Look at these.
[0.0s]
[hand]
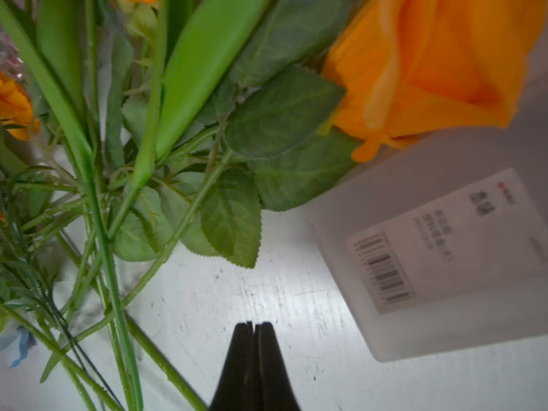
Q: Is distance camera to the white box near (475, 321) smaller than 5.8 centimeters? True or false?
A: false
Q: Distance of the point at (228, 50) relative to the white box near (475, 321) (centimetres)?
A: roughly 12.7 centimeters
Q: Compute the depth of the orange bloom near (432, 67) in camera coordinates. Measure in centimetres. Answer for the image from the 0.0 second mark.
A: roughly 6.9 centimeters
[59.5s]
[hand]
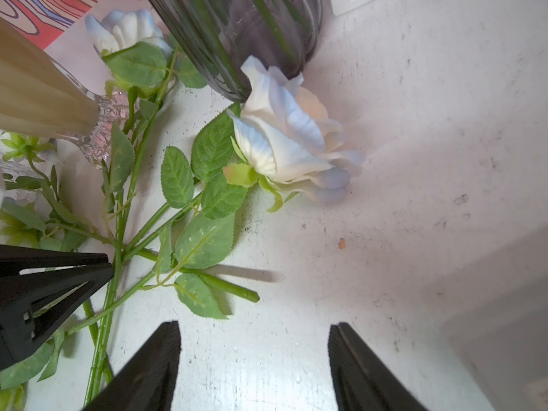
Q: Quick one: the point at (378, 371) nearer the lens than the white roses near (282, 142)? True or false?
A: true
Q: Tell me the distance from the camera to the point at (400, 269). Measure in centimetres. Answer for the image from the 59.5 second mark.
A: roughly 13.5 centimeters
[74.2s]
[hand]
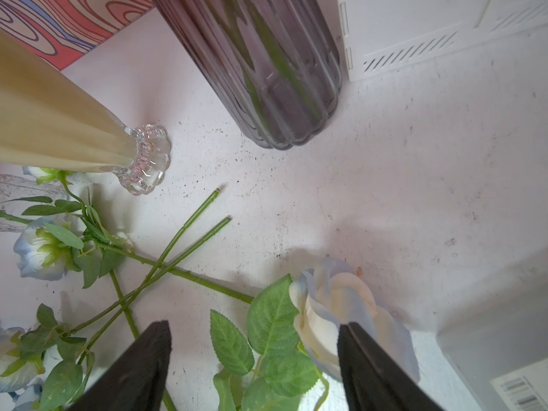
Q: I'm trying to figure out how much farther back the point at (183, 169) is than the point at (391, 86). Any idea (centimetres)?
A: roughly 8.1 centimeters
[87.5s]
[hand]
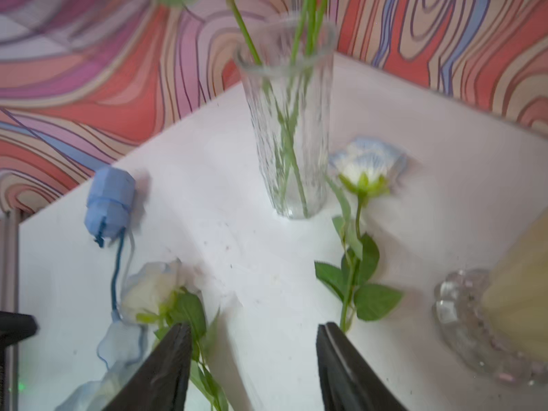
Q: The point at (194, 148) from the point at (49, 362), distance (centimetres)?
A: roughly 34.8 centimeters
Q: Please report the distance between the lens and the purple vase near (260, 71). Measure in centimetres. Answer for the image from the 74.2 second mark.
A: roughly 15.2 centimeters
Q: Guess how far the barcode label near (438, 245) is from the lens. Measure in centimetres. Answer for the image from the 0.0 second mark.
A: roughly 8.8 centimeters
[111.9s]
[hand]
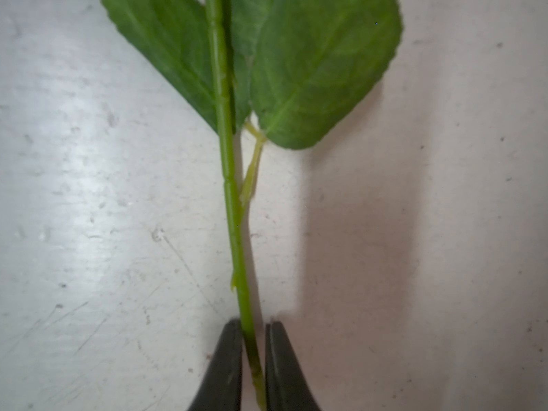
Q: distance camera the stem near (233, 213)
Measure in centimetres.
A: roughly 8.3 centimeters
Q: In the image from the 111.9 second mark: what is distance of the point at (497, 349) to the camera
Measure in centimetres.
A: roughly 14.4 centimeters
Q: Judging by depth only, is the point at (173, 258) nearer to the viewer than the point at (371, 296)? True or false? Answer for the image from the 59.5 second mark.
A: false
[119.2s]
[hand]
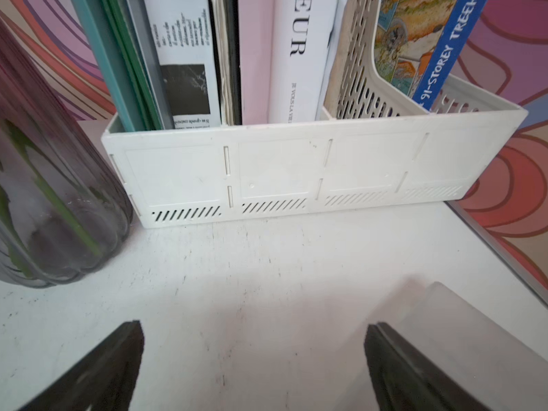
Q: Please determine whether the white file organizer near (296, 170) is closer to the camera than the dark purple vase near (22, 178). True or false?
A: false
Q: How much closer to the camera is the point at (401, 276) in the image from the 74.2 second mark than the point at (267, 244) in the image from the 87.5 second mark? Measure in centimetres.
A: 12.5 centimeters
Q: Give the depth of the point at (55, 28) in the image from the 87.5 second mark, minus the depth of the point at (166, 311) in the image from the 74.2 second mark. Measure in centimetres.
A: 6.5 centimeters
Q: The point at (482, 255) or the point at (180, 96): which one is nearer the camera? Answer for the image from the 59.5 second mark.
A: the point at (482, 255)
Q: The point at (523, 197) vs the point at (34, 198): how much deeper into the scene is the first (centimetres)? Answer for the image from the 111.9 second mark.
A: roughly 5.2 centimeters
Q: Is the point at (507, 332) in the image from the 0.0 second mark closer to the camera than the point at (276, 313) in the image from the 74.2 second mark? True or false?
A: true
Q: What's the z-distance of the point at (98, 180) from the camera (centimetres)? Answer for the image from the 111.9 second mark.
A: roughly 7.4 centimeters
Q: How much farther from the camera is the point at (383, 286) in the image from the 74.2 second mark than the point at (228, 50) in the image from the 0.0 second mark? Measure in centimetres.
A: 10.3 centimeters
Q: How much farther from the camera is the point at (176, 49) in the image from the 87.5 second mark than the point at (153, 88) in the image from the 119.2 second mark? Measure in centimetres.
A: 28.8 centimeters
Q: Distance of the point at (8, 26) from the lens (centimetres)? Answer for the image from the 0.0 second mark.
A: roughly 12.5 centimeters
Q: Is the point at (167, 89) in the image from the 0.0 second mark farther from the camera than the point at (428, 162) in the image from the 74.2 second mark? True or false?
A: false
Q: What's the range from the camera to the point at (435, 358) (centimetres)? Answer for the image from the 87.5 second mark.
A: roughly 22.5 centimeters
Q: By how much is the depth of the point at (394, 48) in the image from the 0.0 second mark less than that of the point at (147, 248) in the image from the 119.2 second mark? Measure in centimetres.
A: 13.1 centimeters
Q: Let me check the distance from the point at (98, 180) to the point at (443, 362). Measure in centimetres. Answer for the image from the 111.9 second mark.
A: roughly 18.8 centimeters
